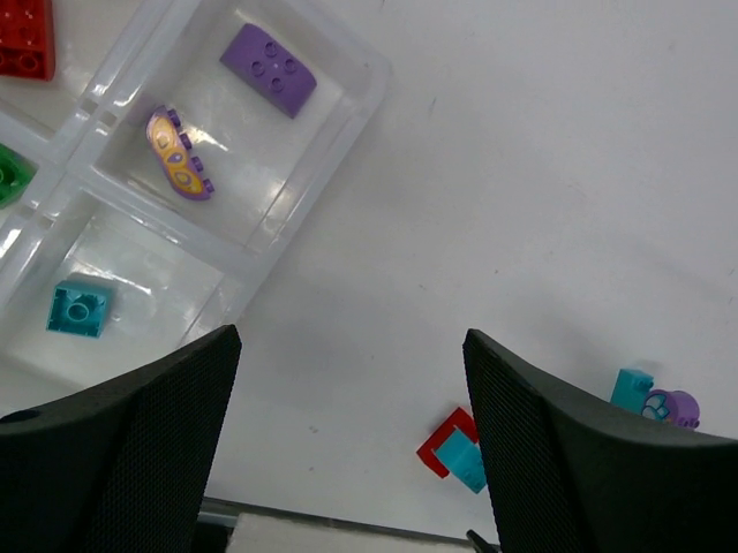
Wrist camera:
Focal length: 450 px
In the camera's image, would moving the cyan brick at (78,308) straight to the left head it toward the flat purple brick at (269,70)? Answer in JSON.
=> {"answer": "no"}
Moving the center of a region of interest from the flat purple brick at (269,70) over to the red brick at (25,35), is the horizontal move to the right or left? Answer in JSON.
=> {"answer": "left"}
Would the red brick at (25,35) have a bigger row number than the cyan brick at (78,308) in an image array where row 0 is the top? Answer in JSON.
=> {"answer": "no"}
